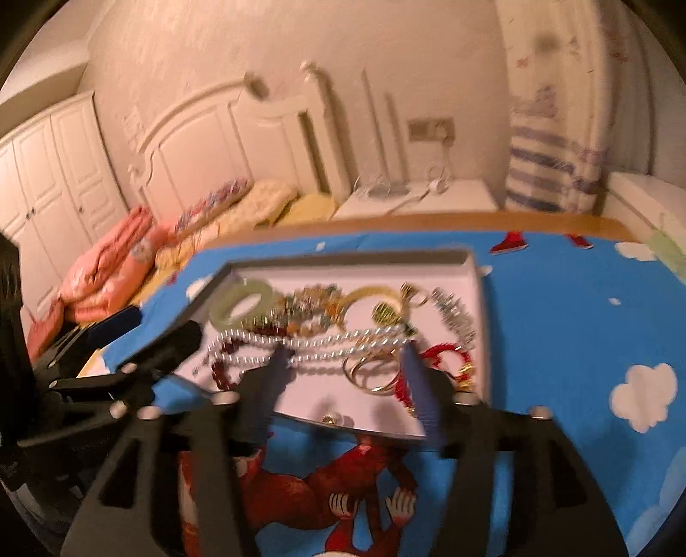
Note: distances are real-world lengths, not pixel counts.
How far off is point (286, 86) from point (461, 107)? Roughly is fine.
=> 0.68 metres
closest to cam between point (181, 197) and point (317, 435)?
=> Point (317, 435)
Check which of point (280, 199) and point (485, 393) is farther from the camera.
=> Point (280, 199)
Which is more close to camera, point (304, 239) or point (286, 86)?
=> Point (304, 239)
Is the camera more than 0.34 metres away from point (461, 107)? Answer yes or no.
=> Yes
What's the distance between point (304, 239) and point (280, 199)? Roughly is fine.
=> 0.69 metres
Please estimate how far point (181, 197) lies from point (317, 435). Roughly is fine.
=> 1.65 metres
